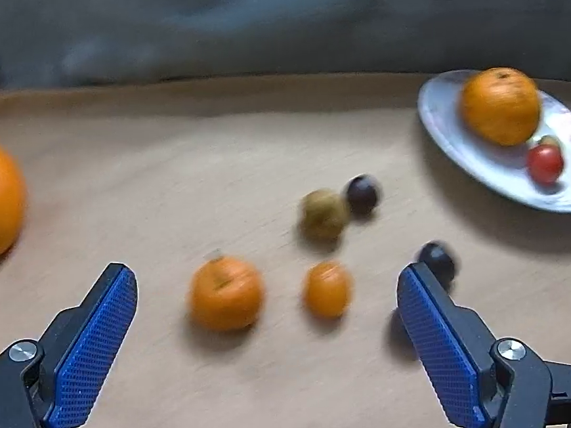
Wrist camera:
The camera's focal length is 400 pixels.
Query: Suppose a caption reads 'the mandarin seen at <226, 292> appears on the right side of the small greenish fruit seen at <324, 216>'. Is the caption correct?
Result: No.
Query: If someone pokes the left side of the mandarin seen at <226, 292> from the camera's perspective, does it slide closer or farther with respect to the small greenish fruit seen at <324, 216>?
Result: Closer.
